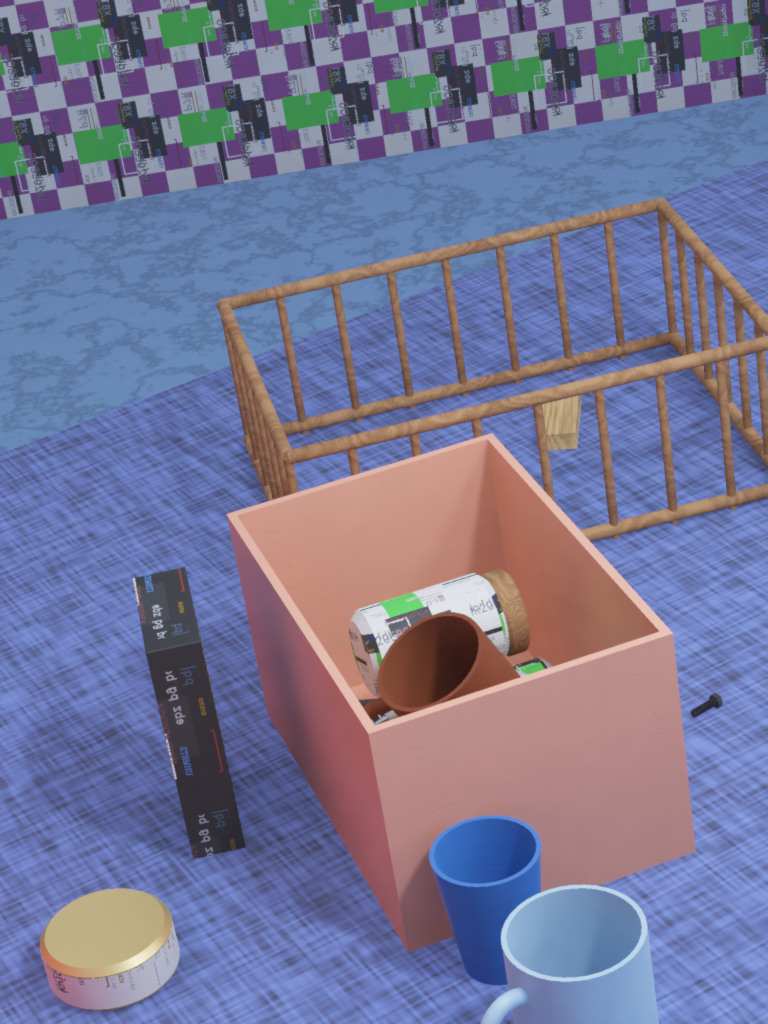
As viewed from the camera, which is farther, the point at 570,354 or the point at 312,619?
the point at 570,354

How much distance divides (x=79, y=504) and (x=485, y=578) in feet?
1.859

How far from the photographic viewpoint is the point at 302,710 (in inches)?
66.83

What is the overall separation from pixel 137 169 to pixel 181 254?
306 mm

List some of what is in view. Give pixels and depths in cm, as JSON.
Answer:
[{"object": "bolt", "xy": [707, 705], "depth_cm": 175.9}, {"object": "box", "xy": [188, 712], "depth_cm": 164.7}]

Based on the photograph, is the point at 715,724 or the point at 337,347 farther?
the point at 337,347

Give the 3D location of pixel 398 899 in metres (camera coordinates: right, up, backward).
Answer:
(0.009, -0.240, -1.569)

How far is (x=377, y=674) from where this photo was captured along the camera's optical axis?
165.5 cm

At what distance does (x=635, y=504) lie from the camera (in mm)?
2019

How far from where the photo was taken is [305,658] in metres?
1.630

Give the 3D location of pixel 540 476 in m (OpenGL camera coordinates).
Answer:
(0.129, 0.029, -2.079)

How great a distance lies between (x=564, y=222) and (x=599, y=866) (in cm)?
72.5

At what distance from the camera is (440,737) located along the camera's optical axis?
1525 mm

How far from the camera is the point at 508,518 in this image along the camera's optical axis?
5.914ft

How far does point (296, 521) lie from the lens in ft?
5.810

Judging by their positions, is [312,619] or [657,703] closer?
[657,703]

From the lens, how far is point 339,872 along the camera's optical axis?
167.0cm

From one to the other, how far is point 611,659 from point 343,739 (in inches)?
7.01
